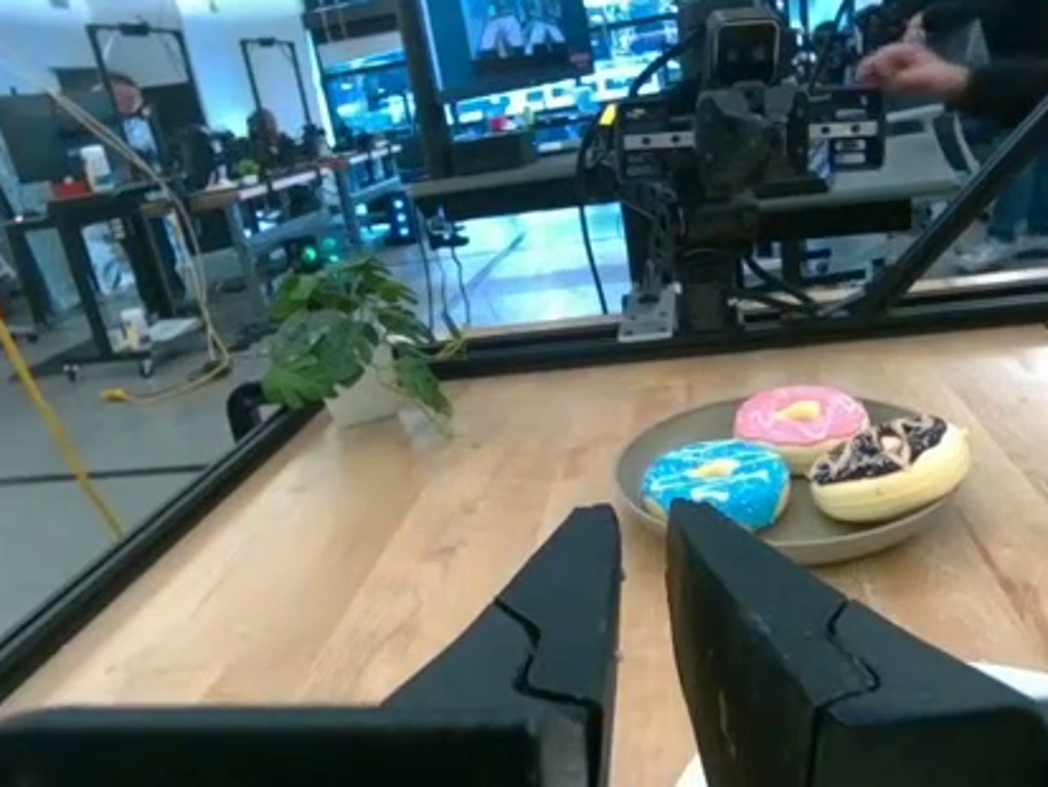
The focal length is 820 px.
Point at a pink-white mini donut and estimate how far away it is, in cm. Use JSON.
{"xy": [800, 420], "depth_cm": 49.8}
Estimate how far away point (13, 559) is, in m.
2.40
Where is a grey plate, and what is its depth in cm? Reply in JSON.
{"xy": [808, 534], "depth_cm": 43.5}
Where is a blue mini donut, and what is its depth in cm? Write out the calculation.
Position in the image: (721, 473)
Edge pixels: (646, 473), (787, 490)
Span in the image = √((787 - 646)² + (490 - 473)²) = 142 px
Real span ≈ 7.9 cm
Depth = focal length × real span / span in the image = 820 × 7.9 / 142 = 45.6 cm
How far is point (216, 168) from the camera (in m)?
3.91
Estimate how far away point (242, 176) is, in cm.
394.9
